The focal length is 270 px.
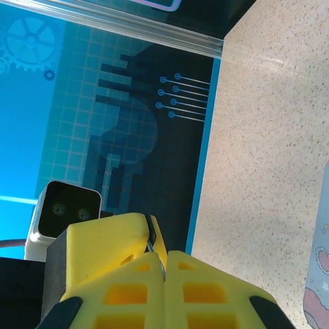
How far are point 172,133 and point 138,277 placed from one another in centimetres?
68.8

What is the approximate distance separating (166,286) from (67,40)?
0.762 meters

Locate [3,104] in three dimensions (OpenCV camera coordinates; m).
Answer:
(-0.399, -0.149, 0.656)

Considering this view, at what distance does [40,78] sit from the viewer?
67.7cm

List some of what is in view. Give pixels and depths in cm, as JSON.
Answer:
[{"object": "padlock", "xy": [162, 268], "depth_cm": 7.7}]

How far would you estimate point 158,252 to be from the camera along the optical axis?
0.105 meters

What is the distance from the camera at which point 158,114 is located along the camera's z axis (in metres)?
0.743

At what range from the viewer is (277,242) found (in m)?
0.358

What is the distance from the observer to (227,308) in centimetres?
5.8

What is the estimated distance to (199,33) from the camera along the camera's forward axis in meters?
0.738

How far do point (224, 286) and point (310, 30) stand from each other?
0.411m

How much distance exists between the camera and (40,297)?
14.0cm

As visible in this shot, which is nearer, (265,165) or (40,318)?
(40,318)

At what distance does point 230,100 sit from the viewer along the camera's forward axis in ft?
1.942

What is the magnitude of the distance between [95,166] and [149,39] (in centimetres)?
37.5

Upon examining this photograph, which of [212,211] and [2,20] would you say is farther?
[2,20]

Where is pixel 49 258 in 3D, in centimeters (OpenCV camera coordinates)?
(-5.6, 4.6, 12.9)

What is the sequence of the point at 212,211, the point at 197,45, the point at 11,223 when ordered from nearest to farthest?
the point at 212,211 → the point at 11,223 → the point at 197,45
